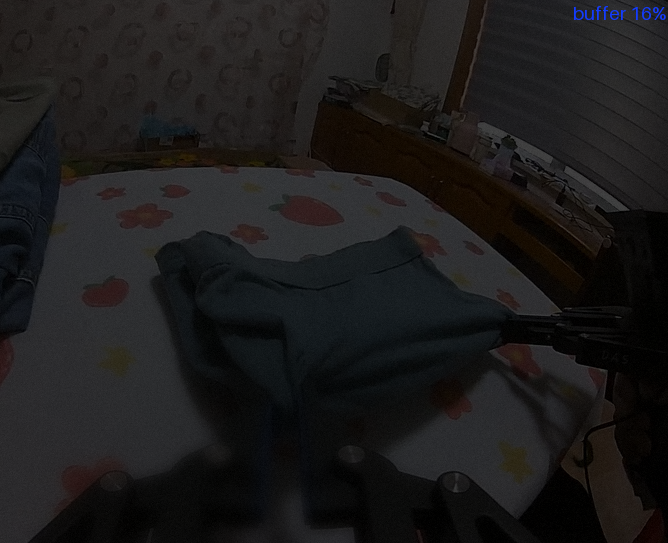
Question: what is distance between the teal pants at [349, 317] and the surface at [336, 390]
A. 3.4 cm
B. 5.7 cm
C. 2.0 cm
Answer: A.

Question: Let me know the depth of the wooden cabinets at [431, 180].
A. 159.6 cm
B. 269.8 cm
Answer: A.

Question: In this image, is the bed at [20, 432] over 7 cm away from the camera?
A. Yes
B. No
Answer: A.

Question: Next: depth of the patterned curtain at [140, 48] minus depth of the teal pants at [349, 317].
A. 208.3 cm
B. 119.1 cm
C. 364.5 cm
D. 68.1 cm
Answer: B.

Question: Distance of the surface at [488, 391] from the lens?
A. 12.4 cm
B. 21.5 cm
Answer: B.

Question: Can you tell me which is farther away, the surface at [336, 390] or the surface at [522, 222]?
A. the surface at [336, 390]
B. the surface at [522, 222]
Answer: B.

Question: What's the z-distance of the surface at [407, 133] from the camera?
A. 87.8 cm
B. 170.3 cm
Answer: B.

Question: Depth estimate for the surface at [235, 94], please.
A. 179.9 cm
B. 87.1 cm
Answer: A.

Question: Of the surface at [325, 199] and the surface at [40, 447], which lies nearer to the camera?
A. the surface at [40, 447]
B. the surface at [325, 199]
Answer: A.

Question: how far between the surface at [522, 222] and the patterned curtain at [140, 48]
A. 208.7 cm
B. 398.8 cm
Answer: A.

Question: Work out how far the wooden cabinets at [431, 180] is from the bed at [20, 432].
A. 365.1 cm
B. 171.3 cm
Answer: B.

